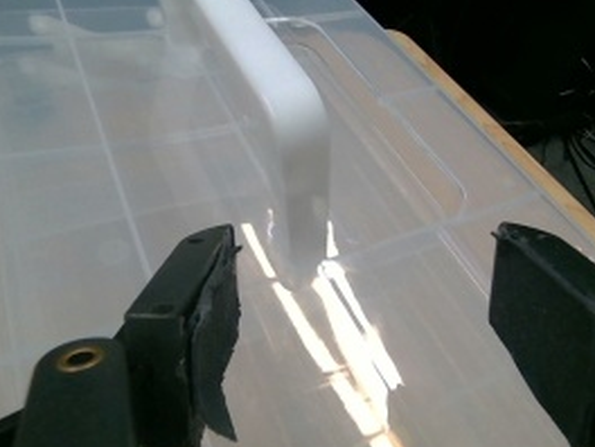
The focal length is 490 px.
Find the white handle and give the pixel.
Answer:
(264, 98)

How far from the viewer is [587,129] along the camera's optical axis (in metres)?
1.72

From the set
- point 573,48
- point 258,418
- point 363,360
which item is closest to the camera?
point 258,418

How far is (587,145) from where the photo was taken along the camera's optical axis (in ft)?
5.47

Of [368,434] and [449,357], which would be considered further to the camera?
[449,357]

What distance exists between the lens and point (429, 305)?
0.34 meters

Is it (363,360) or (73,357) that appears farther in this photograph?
(363,360)

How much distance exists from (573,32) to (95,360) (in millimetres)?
1622

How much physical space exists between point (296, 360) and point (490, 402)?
0.12 meters

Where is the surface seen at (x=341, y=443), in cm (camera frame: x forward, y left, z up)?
(27.1, -2.5, -12.2)

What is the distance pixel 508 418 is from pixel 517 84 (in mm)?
1483

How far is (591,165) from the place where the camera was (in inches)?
62.87

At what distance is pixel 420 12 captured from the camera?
4.716 ft

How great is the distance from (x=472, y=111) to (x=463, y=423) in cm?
34.6

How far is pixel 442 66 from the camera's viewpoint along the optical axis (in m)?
1.50

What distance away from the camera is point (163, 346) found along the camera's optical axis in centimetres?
7.0

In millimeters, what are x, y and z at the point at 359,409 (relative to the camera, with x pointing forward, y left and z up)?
(283, -37, -109)

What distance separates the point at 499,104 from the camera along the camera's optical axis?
63.54 inches
